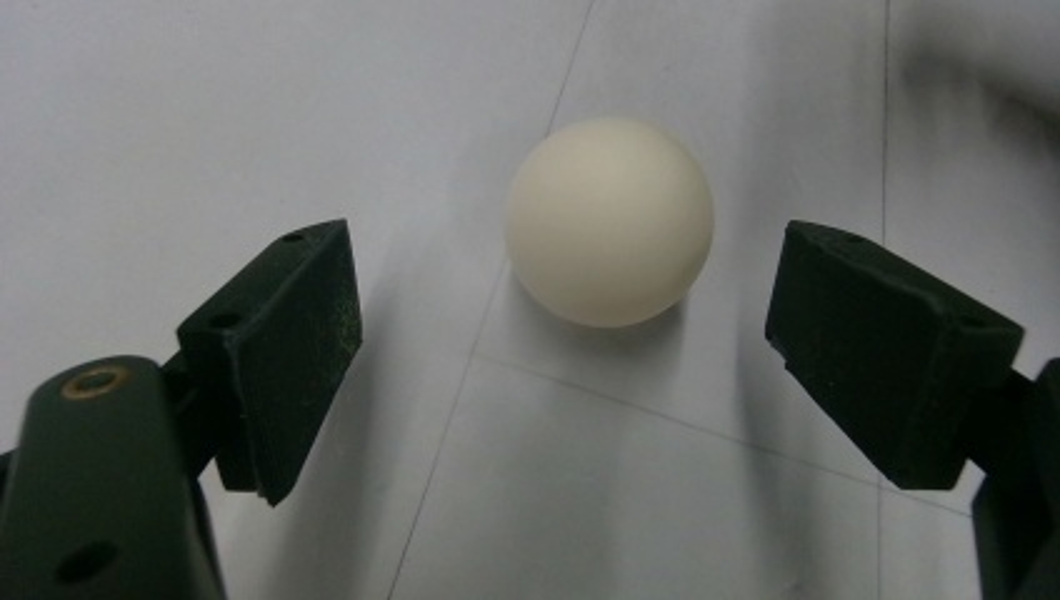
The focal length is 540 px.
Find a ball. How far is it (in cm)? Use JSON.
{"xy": [611, 221], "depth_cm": 8.9}
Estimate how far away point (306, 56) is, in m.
0.137
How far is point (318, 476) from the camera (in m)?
0.100
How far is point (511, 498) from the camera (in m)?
0.104
